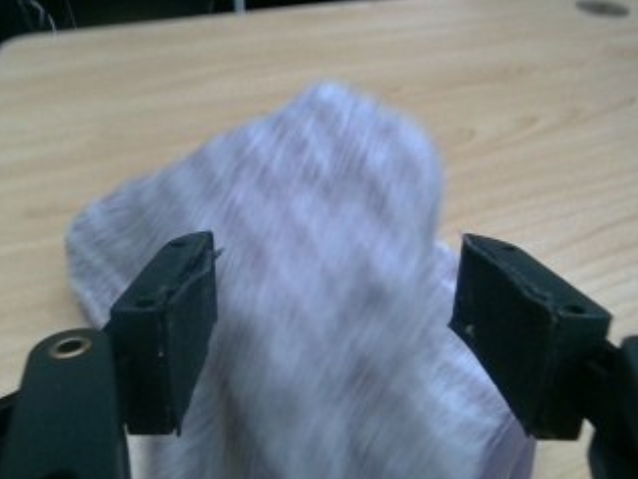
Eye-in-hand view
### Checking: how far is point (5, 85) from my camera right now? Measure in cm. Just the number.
29.2

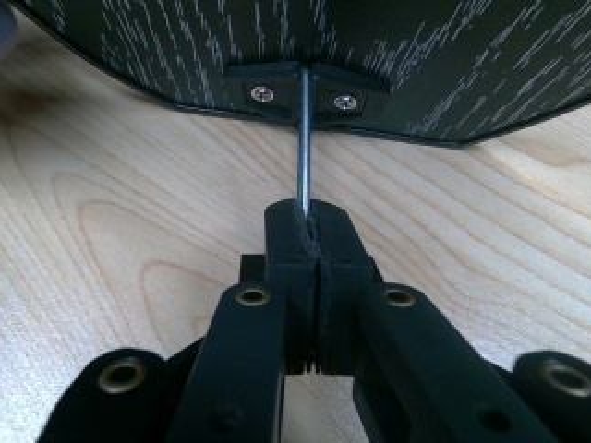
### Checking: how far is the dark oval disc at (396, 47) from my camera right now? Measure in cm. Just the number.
9.9

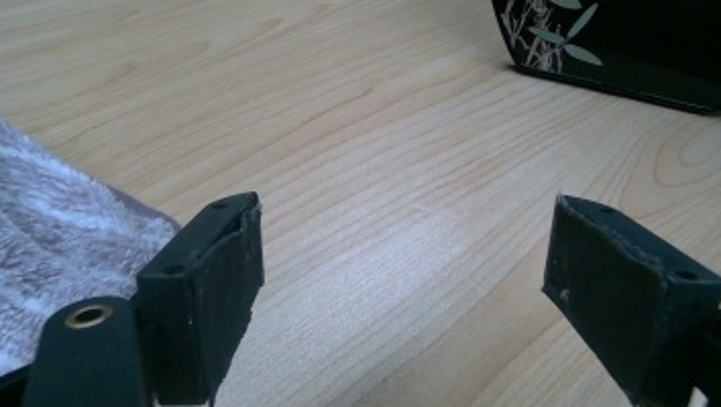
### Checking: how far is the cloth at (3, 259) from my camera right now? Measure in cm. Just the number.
11.9

